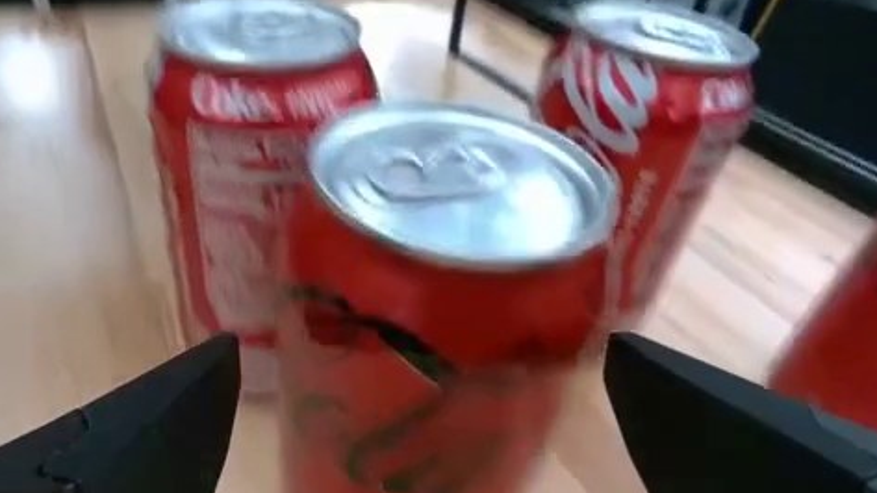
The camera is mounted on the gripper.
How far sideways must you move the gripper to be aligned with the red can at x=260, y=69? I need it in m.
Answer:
left: 0.037 metres
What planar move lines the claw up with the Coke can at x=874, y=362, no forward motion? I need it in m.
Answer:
right: 0.143 metres and down: 0.040 metres
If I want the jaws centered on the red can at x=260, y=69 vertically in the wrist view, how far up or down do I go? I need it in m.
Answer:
up: 0.046 metres
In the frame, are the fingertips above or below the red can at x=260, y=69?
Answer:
below
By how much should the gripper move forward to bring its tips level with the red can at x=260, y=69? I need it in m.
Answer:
~0.052 metres
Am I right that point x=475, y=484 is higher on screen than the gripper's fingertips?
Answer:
no
